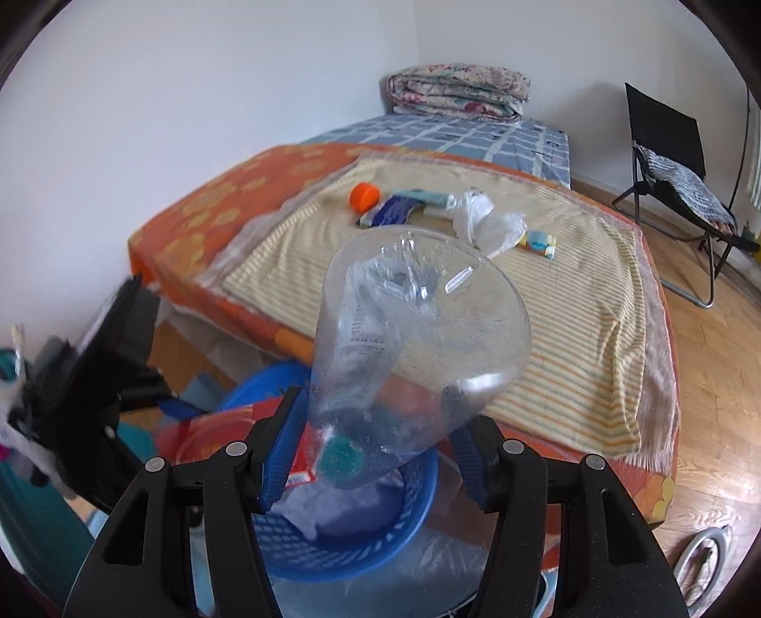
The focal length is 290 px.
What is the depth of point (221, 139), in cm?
73.6
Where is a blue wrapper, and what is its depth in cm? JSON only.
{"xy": [394, 211], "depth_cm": 39.5}
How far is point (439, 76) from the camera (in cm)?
104.9
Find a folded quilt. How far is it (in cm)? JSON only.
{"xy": [459, 90], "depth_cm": 108.6}
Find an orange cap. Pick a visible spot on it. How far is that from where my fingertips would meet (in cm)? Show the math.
Where the fingertips would meet: pixel (376, 396), depth: about 12.9 cm
Orange cap: pixel (365, 195), depth: about 39.9 cm
Ahead = object depth - fingertip depth = 39.9 - 12.9 = 27.0 cm
Right of the fingertips: about -1.5 cm
Down from the fingertips: about -21.1 cm
Total distance = sqrt(ahead^2 + right^2 + down^2) = sqrt(27.0^2 + (-1.5)^2 + (-21.1)^2) = 34.3 cm
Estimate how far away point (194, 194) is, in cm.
69.7
